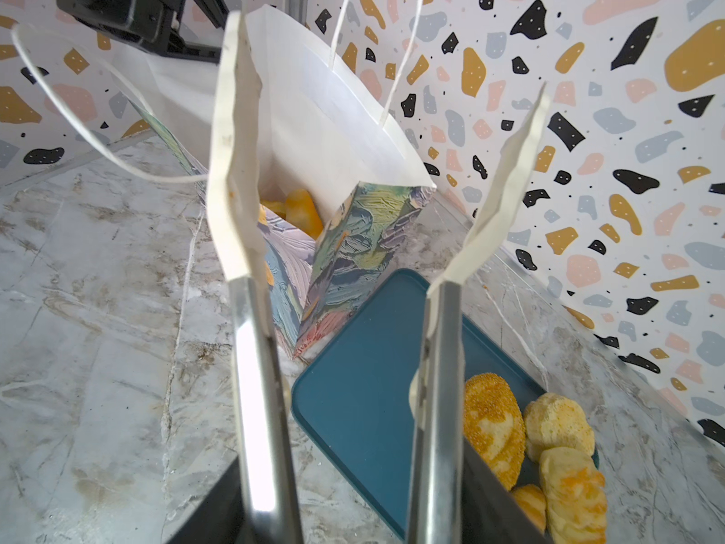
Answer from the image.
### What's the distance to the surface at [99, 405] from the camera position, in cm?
32.8 cm

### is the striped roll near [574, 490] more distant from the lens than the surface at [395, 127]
yes

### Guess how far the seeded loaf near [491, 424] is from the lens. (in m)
0.366 m

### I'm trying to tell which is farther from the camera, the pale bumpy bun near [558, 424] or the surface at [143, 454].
the pale bumpy bun near [558, 424]

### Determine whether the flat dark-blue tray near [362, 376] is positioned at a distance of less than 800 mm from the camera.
yes

